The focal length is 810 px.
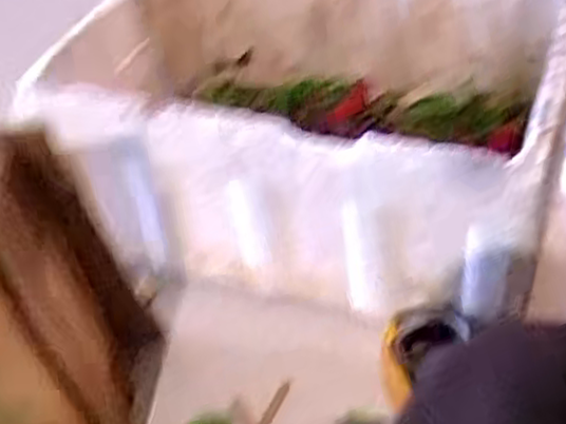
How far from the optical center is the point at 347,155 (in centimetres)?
74.3

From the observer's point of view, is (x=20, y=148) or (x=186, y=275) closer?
(x=20, y=148)

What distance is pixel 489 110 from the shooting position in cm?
100.7

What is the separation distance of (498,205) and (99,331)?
37.0 centimetres

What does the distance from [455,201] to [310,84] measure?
1.178ft

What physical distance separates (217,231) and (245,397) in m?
0.175

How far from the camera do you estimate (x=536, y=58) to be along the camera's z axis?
3.343 feet

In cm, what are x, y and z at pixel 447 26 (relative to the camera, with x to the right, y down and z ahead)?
(19.3, -21.7, 95.2)

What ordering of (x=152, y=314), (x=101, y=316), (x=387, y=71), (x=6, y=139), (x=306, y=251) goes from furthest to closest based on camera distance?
(x=387, y=71) → (x=152, y=314) → (x=306, y=251) → (x=101, y=316) → (x=6, y=139)

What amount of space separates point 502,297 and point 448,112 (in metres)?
0.306

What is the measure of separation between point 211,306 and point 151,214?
0.386 ft

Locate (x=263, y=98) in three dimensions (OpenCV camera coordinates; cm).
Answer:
(-2.4, -14.2, 102.7)

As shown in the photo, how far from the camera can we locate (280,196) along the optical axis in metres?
0.770

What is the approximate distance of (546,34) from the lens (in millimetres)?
1005

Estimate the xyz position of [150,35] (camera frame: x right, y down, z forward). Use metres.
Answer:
(-0.147, -0.196, 0.920)

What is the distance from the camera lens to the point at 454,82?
1014 millimetres

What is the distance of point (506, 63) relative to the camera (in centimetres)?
101.3

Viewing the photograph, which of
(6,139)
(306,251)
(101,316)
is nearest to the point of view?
(6,139)

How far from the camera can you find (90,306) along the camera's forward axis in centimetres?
70.0

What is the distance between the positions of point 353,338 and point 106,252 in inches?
10.80

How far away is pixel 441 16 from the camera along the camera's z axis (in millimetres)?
937

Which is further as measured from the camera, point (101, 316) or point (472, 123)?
point (472, 123)

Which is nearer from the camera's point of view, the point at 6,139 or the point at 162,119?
the point at 6,139
